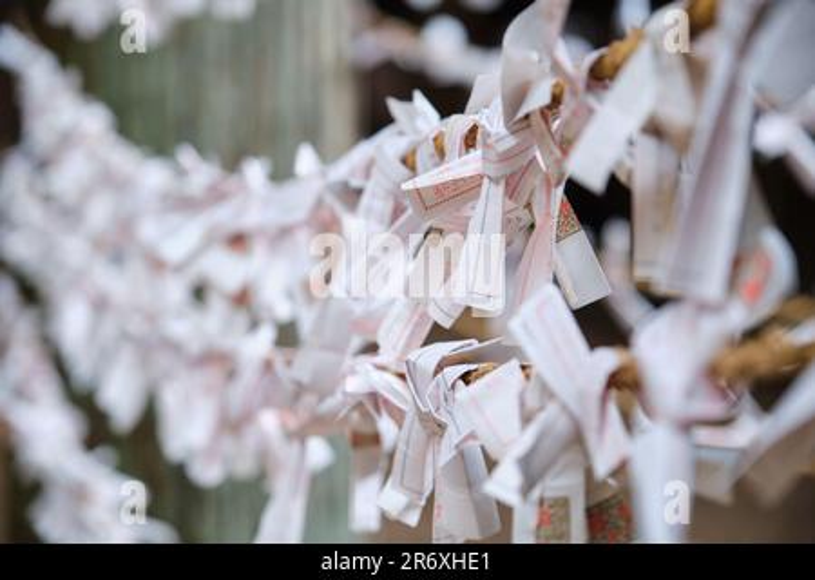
Query: What does the tied paper knot at column 439, row 454 measure lengthwise?
A: 1.4 in B: 4.9 in C: 3.2 in D: 2.1 in
Result: C
Query: Measure the width of the blurred white paper slip at column 712, row 205 from the image.
A: 6.1 in B: 1.6 in C: 0.8 in D: 3.1 in
Result: C
Query: Compute the depth of the tied paper knot at column 439, row 454 in camera coordinates.
A: 51.3 in B: 28.3 in
Result: B
Query: What's the distance from my viewpoint to the blurred white paper slip at column 712, row 205?
A: 21.1 in B: 12.0 in
Result: A
Query: what is distance of the white paper fortune slip at column 573, row 374 to the camera
A: 23.3 in B: 11.3 in C: 5.5 in D: 48.0 in
Result: A
